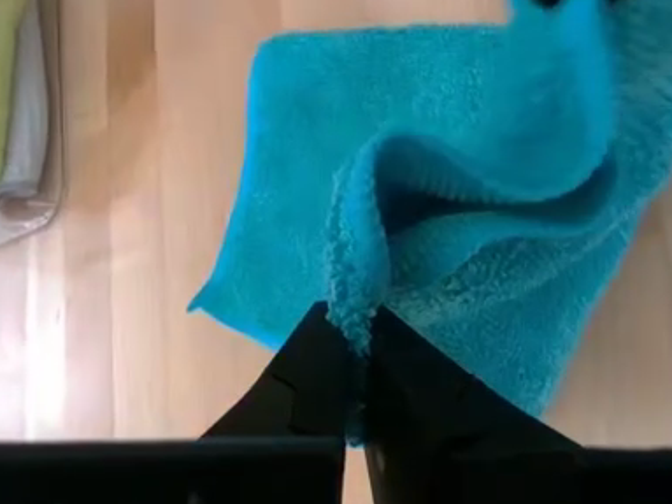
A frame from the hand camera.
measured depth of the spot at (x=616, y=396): 19 cm.
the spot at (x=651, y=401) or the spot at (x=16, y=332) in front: The spot at (x=651, y=401).
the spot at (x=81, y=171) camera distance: 36 cm.
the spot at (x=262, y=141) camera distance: 27 cm.
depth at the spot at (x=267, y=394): 7 cm.
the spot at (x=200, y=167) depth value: 30 cm.
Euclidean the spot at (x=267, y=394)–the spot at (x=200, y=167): 25 cm.
